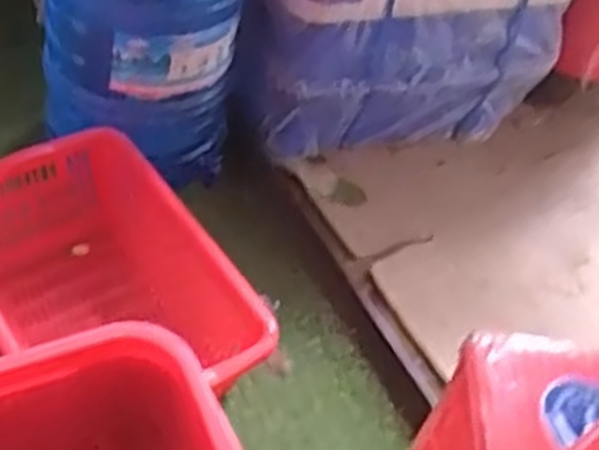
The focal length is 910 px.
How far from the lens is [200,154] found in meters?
1.243

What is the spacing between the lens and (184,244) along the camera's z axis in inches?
44.84

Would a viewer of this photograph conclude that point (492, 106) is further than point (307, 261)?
Yes

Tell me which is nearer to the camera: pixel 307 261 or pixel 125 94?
pixel 125 94

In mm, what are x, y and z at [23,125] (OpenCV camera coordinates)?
(-423, -153, 1351)

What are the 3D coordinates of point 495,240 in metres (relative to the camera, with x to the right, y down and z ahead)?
(0.272, 0.020, 1.334)

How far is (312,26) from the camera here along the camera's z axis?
3.863 ft

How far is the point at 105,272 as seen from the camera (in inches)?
46.13

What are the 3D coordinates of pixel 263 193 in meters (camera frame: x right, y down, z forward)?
(-0.052, -0.044, 1.286)

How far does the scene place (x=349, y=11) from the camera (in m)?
1.176

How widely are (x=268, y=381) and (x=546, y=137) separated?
0.683 m

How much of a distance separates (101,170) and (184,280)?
0.182m

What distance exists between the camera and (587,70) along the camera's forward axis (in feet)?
4.753

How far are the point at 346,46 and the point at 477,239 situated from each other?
34.1 cm

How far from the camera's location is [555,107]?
1567 millimetres

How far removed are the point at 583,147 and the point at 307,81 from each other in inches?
20.72

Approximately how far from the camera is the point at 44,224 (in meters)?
1.185

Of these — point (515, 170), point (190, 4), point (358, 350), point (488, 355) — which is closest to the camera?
point (488, 355)

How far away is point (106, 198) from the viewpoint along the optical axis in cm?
117.6

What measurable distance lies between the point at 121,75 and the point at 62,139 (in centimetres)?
12.1

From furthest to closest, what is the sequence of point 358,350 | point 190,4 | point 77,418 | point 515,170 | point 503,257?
point 515,170, point 503,257, point 358,350, point 190,4, point 77,418

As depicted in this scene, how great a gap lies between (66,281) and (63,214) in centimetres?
9.1

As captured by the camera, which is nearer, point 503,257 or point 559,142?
point 503,257
